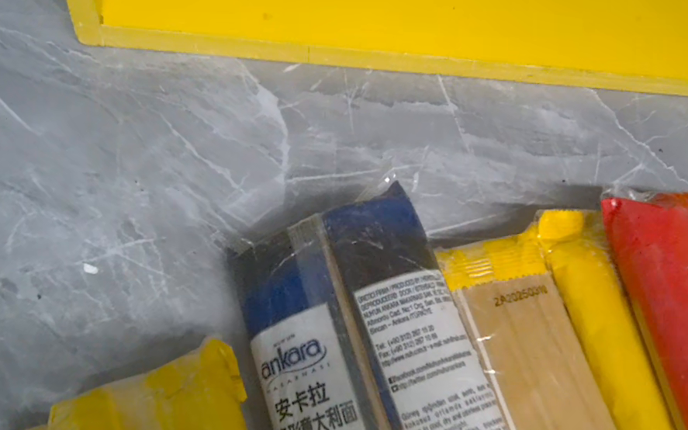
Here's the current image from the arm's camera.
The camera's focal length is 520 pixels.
Which of the navy bag seen at (323, 410) or the spot at pixel (336, 193) is the shorter distance from the camera? Reply in plain English.

The navy bag seen at (323, 410) is the nearer one.

Which of the spot at pixel (357, 292) or the spot at pixel (489, 168) is the shorter distance from the camera? Reply in plain English.

The spot at pixel (357, 292) is the nearer one.

Which of the spot at pixel (20, 417) or the spot at pixel (56, 109) is the shorter distance from the camera? Reply in plain English.

The spot at pixel (20, 417) is the nearer one.

Which of the spot at pixel (323, 48) or the spot at pixel (401, 234) is the shorter distance from the camera? Reply in plain English.

The spot at pixel (401, 234) is the nearer one.

Straight-line distance, the navy bag seen at (323, 410) to the spot at pixel (323, 48)? Report lengths in centimeters. Reply in plain English.

About 17.8 centimeters apart.

For the log: distance between the spot at pixel (20, 417) and the spot at pixel (336, 193)? Report lengths in centimeters. Reply in plain English.

They're about 15.7 centimeters apart.

